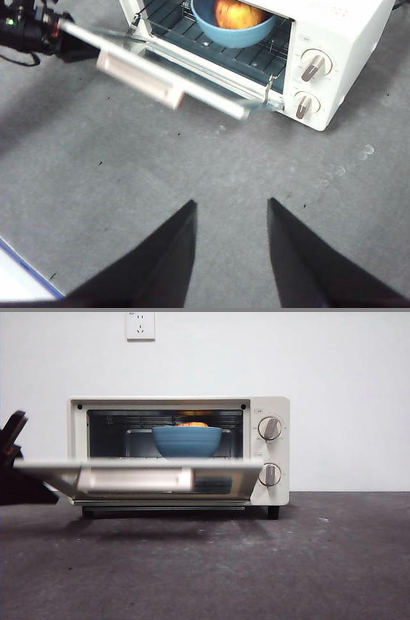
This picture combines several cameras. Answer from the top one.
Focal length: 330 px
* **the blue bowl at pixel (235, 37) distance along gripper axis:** 33.1 cm
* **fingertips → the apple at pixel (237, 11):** 33.9 cm
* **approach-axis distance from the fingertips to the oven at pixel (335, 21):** 24.8 cm
